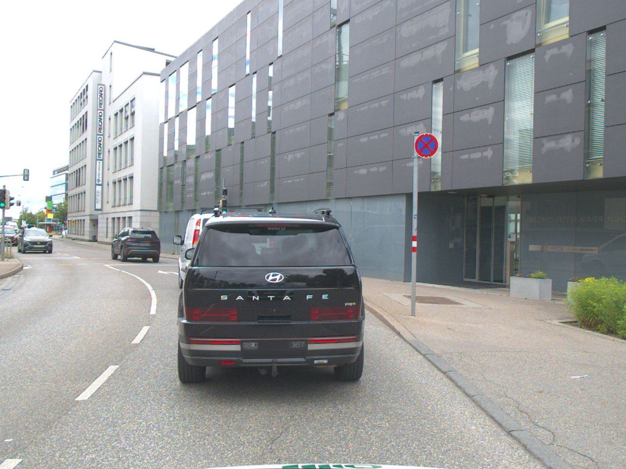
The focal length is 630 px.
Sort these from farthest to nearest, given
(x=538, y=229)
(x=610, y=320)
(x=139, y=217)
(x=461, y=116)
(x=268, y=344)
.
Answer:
1. (x=139, y=217)
2. (x=538, y=229)
3. (x=461, y=116)
4. (x=610, y=320)
5. (x=268, y=344)

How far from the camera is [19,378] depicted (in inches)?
267

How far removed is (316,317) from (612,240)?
1426 cm

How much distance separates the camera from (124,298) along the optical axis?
1475 cm

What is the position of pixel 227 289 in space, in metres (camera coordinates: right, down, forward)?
(-0.77, 0.47, 5.68)

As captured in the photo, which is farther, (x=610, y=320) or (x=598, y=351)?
(x=610, y=320)

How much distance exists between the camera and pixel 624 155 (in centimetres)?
1360

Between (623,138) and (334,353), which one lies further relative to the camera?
(623,138)

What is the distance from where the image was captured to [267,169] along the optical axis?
30297mm

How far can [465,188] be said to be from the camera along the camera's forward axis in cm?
1837

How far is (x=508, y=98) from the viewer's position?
16665 mm

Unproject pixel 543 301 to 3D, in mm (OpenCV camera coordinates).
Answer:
(5340, 1490, 14761)

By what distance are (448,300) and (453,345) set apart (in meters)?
5.39

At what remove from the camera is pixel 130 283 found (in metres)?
18.6

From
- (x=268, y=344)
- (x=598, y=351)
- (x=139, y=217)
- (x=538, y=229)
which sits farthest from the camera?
(x=139, y=217)

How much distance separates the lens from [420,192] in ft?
66.3

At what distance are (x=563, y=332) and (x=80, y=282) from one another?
1435cm

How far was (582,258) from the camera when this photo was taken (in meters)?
18.1

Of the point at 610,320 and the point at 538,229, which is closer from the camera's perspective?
the point at 610,320

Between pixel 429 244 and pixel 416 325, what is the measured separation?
446 inches

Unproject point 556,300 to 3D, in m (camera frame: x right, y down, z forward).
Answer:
(5.83, 1.51, 15.31)

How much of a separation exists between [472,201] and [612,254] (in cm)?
544

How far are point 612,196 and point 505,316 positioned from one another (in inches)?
313
